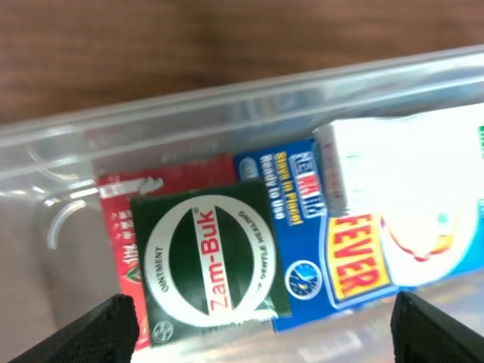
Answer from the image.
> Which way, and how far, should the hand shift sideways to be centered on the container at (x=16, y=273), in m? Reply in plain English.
The left-right offset of the container at (x=16, y=273) with respect to the end effector is 0.132m left.
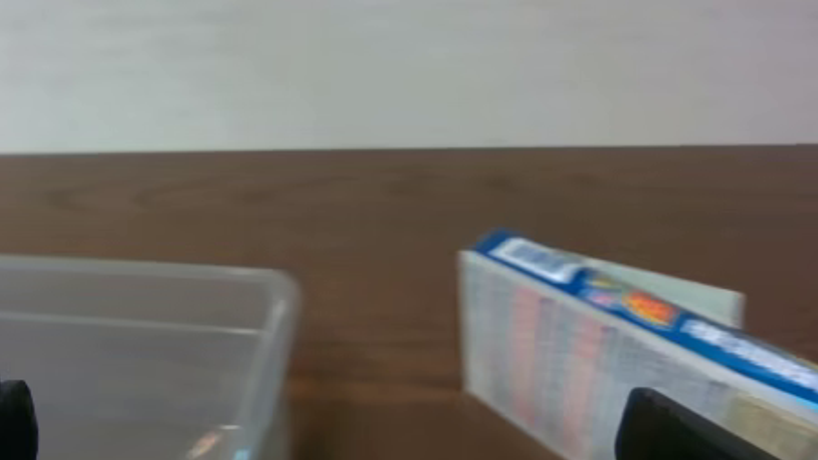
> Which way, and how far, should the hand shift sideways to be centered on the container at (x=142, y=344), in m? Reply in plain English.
The left-right offset of the container at (x=142, y=344) with respect to the end effector is 0.092m left.
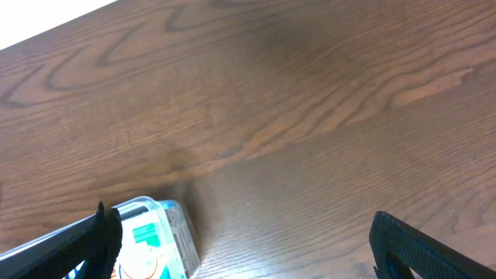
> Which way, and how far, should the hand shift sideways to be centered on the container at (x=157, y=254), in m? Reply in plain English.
The left-right offset of the container at (x=157, y=254) with respect to the end effector is 0.116m left.
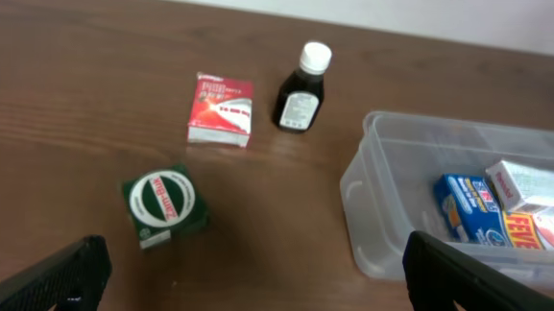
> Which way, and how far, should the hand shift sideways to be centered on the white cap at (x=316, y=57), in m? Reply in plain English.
The left-right offset of the white cap at (x=316, y=57) with respect to the end effector is 0.069m right.
